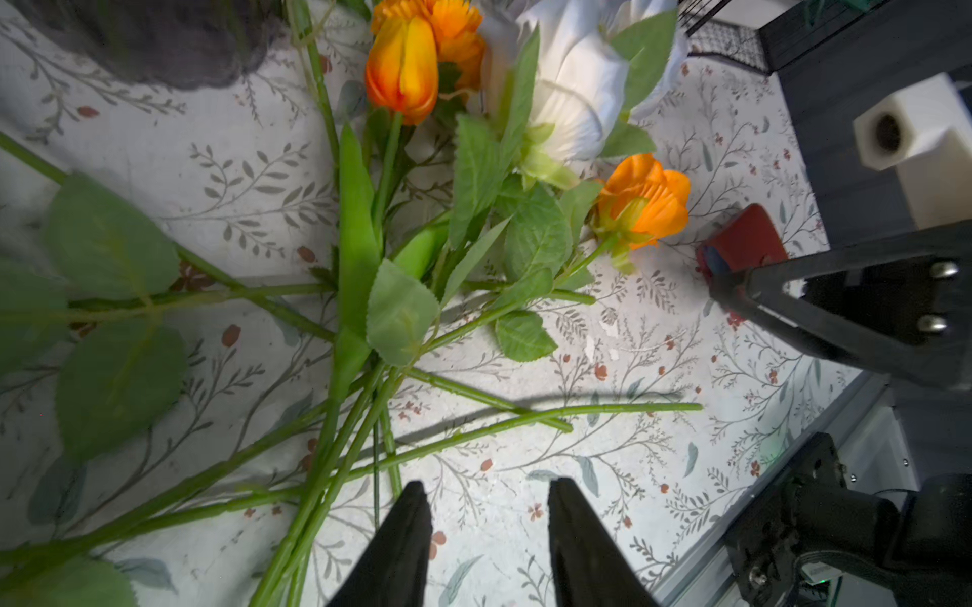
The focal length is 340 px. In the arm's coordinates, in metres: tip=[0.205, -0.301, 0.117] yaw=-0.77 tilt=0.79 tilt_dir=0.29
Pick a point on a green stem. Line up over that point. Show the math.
Green stem: at (457, 388)
Where the gripper would land: (402, 439)
Offset right in the picture ≈ 0.030 m
Offset up in the picture ≈ 0.025 m
Picture right, in the arm's axes = (cos(yaw), sin(yaw)) = (cos(-0.77), sin(-0.77)) = (0.718, -0.696)
Picture up, in the arm's axes = (-sin(yaw), cos(yaw)) = (0.696, 0.718)
Move = offset right * picture right + offset up * picture up = 0.030 * (0.718, -0.696) + 0.025 * (0.696, 0.718) = (0.039, -0.003) m
Target = tip + move = (0.205, -0.301) + (0.039, -0.003) = (0.244, -0.304) m
Length of the move = sqrt(0.039^2 + (-0.003)^2) = 0.039 m
Lined up to begin with (within 0.02 m)? 0.039 >= 0.02, so no
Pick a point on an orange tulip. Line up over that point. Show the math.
Orange tulip: at (403, 66)
Where the gripper would land: (402, 439)
Offset right in the picture ≈ -0.021 m
Offset up in the picture ≈ 0.155 m
Picture right, in the arm's axes = (cos(yaw), sin(yaw)) = (cos(-0.77), sin(-0.77)) = (0.718, -0.696)
Picture up, in the arm's axes = (-sin(yaw), cos(yaw)) = (0.696, 0.718)
Move = offset right * picture right + offset up * picture up = -0.021 * (0.718, -0.696) + 0.155 * (0.696, 0.718) = (0.093, 0.126) m
Target = tip + move = (0.205, -0.301) + (0.093, 0.126) = (0.298, -0.175) m
Length of the move = sqrt(0.093^2 + 0.126^2) = 0.157 m
Lined up to begin with (within 0.02 m)? 0.157 >= 0.02, so no
